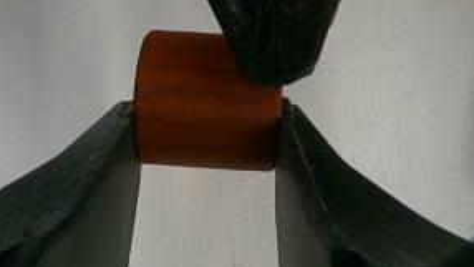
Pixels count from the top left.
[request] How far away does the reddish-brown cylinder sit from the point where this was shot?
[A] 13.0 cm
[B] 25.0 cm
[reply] [A] 13.0 cm
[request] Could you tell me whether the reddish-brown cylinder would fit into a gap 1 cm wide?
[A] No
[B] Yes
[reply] [A] No
